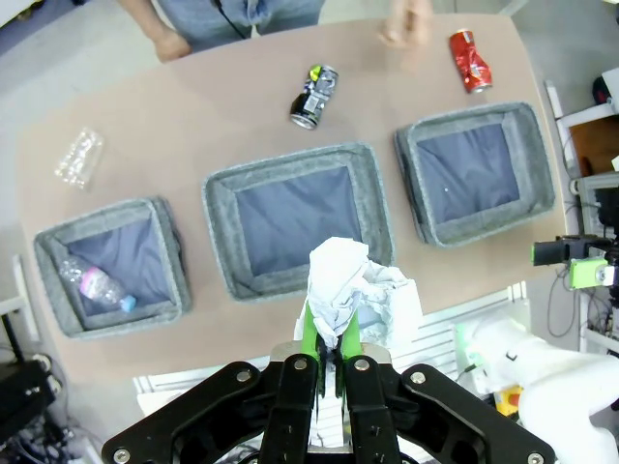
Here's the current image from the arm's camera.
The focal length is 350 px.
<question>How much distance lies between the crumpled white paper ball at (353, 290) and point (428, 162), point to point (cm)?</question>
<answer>Around 54.8 centimetres.</answer>
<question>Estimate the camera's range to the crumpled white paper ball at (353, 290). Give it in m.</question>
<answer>It's about 0.139 metres away.</answer>
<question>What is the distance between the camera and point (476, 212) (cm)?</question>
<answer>The camera is 63.8 centimetres from point (476, 212).</answer>
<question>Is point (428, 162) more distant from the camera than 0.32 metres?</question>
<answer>Yes</answer>
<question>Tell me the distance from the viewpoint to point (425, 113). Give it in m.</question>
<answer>0.624 metres, roughly.</answer>
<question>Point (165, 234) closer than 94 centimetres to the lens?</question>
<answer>Yes</answer>
